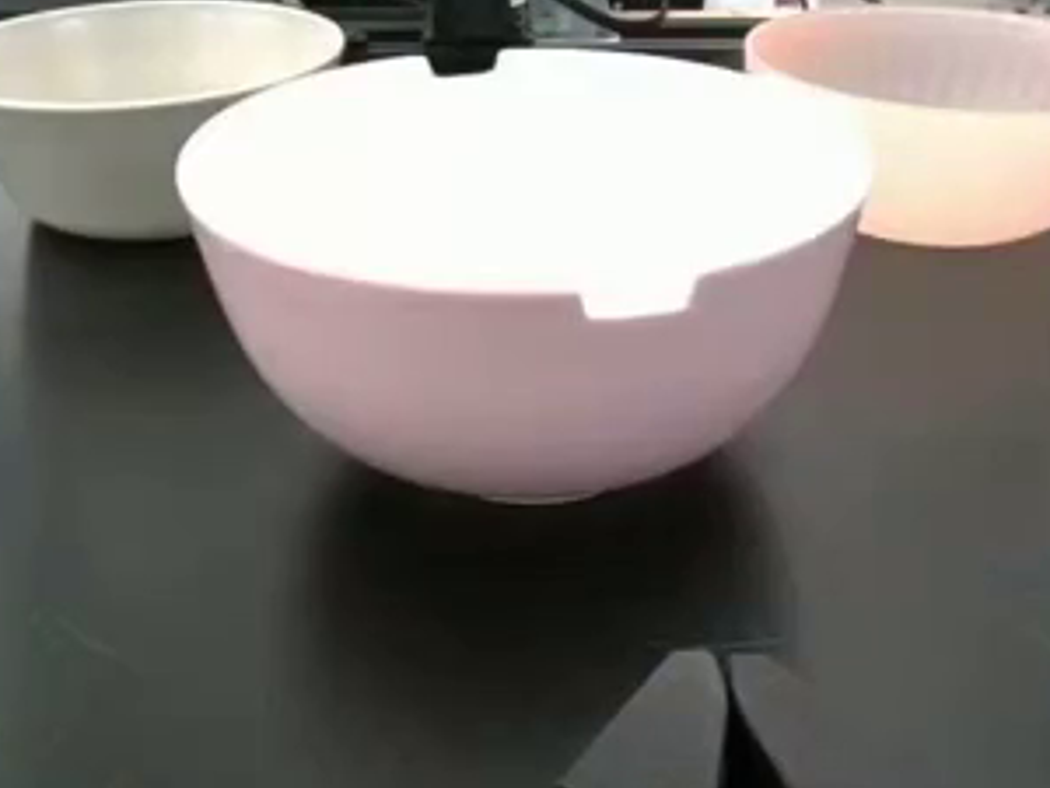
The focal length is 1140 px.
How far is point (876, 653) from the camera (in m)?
0.293
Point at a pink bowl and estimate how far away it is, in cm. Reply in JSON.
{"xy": [526, 246], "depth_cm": 39.1}
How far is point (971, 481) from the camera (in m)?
0.354
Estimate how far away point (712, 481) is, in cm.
35.3
